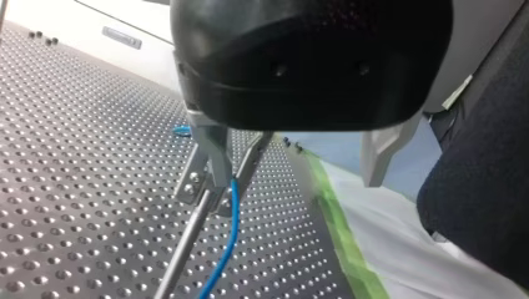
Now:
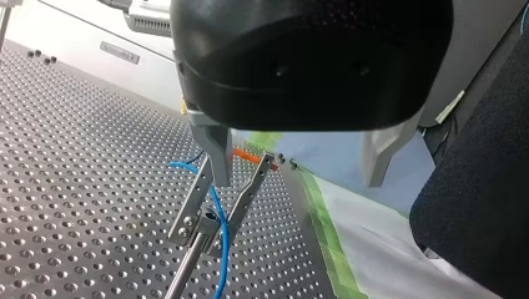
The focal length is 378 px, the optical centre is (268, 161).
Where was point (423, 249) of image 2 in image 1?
[431, 233]
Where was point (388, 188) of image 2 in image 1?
[394, 175]
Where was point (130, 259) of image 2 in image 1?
[134, 231]
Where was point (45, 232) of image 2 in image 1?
[47, 203]
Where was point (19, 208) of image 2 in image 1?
[20, 179]
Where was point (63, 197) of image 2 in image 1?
[65, 170]
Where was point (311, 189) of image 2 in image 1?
[317, 172]
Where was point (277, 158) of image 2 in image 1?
[282, 142]
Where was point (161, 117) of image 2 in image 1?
[164, 99]
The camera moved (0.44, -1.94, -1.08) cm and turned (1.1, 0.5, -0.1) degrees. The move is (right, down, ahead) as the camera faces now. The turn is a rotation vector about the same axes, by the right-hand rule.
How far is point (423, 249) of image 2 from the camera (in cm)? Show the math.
Same point in image 1: (431, 233)
Lens distortion: small
Corrected for the turn = (431, 233) rotated by (-1.1, -0.5, 0.1) degrees = (428, 241)
Shift in y = 241 - 249 = -8 px, too small to triangulate
Estimated depth ≈ 82.1 cm
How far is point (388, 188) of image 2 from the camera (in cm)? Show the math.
Same point in image 1: (394, 175)
Lens distortion: small
Corrected for the turn = (394, 175) rotated by (-1.1, -0.5, 0.1) degrees = (390, 182)
Shift in y = 182 - 188 = -6 px, too small to triangulate
Estimated depth ≈ 103.3 cm
